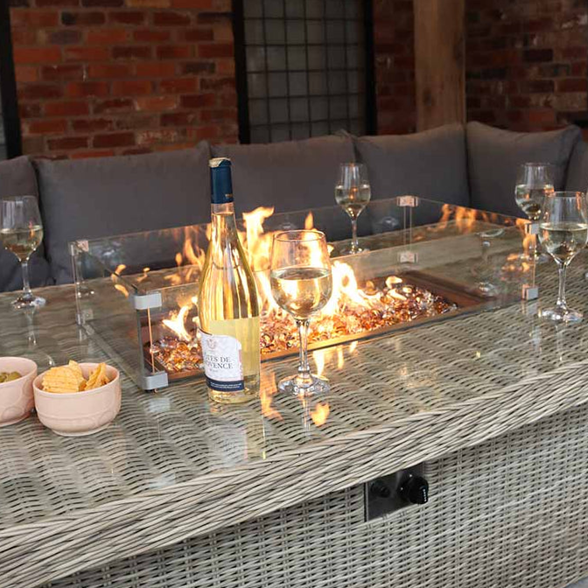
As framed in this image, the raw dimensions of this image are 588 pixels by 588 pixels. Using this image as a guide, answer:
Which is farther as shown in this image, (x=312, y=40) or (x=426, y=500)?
(x=312, y=40)

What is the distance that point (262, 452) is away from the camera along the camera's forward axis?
3.40 feet

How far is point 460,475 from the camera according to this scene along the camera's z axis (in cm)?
131

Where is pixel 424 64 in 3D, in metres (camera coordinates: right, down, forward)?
(0.64, -1.13, 4.07)

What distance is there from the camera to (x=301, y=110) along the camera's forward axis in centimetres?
475

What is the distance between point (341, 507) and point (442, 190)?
2.23m

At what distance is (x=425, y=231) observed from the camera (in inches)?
72.1

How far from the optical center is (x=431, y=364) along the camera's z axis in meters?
1.31

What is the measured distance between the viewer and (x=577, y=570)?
1.54 metres

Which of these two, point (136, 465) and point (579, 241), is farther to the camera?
point (579, 241)

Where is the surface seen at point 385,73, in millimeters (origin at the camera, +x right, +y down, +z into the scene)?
(539, -1297, 4882)

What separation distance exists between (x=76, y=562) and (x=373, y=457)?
39cm

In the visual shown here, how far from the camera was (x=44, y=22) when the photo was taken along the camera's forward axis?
155 inches

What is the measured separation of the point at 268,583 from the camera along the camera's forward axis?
3.77ft

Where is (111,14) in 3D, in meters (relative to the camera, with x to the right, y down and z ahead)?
(-0.89, -1.37, 4.07)

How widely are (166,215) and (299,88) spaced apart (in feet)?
7.34

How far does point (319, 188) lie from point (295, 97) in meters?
1.91

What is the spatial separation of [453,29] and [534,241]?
8.77 ft

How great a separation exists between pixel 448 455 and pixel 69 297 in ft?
3.04

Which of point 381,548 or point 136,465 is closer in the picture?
point 136,465

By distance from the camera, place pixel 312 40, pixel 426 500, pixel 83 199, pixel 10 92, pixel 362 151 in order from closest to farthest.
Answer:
pixel 426 500 < pixel 83 199 < pixel 362 151 < pixel 10 92 < pixel 312 40

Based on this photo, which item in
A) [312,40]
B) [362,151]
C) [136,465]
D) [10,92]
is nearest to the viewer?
[136,465]

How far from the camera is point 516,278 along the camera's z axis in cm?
160
